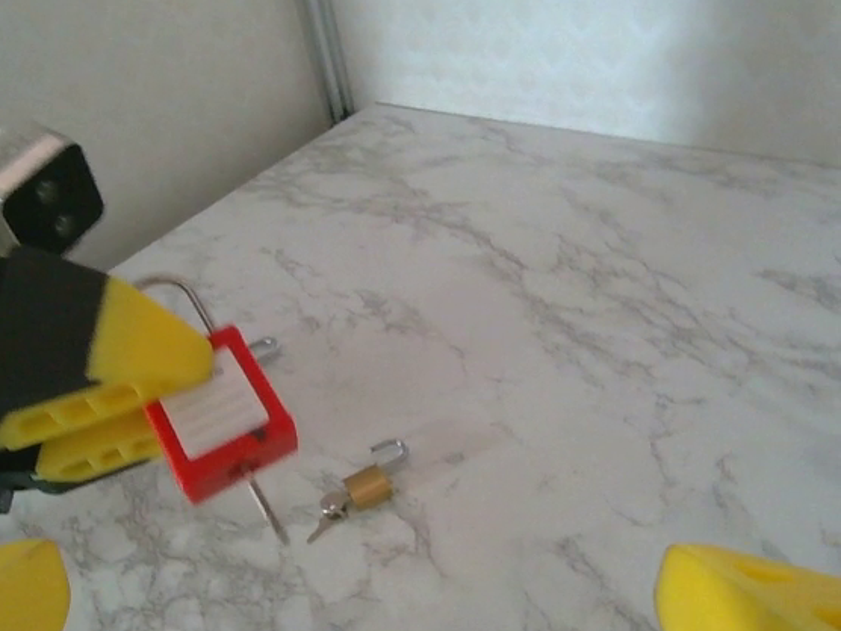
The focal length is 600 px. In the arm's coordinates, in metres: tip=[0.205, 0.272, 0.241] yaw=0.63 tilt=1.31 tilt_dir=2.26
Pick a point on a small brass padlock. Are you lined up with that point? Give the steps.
Small brass padlock: pixel (369, 488)
Where the gripper would land, going straight down: below the picture
Error right in the picture: about -0.041 m
Error up in the picture: about 0.175 m
Picture right, in the arm's axes = (cos(yaw), sin(yaw)) = (cos(0.63), sin(0.63)) = (0.808, 0.589)
Picture up, in the arm's axes = (-sin(yaw), cos(yaw)) = (-0.589, 0.808)
Move = error right * picture right + error up * picture up = -0.041 * (0.808, 0.589) + 0.175 * (-0.589, 0.808) = (-0.136, 0.117) m
Goal = tip + move = (0.205, 0.272) + (-0.136, 0.117) = (0.069, 0.389) m
Distance to move = sqrt((-0.136)^2 + 0.117^2) = 0.179 m
Lined up (within 0.02 m)? 0.179 >= 0.02, so no
